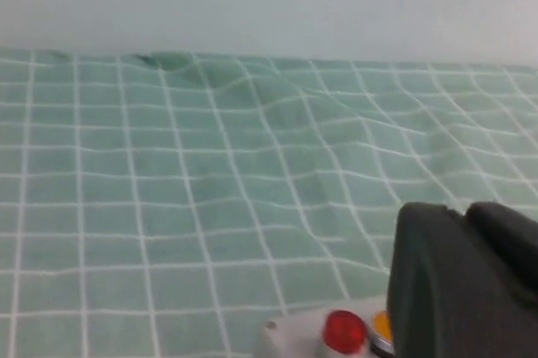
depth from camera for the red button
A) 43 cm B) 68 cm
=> A
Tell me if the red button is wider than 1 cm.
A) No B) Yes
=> B
